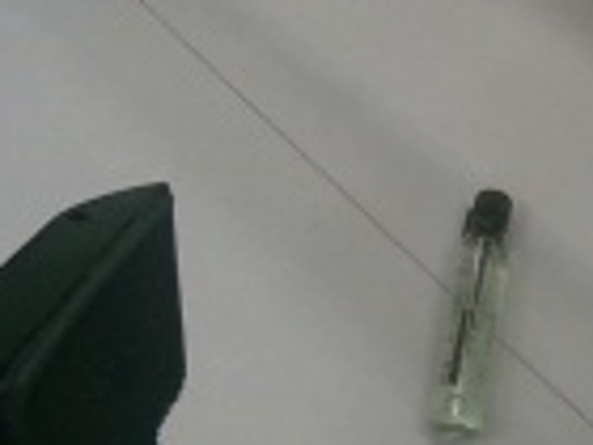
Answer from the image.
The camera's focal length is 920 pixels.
Relative to the camera, the spot at (294, 269) sits at a depth of 8.0 inches.
Out of the spot at (124, 421) and the spot at (252, 375), the one further from the camera is the spot at (252, 375).
The spot at (150, 358) and the spot at (124, 421) are 0.3 inches apart.
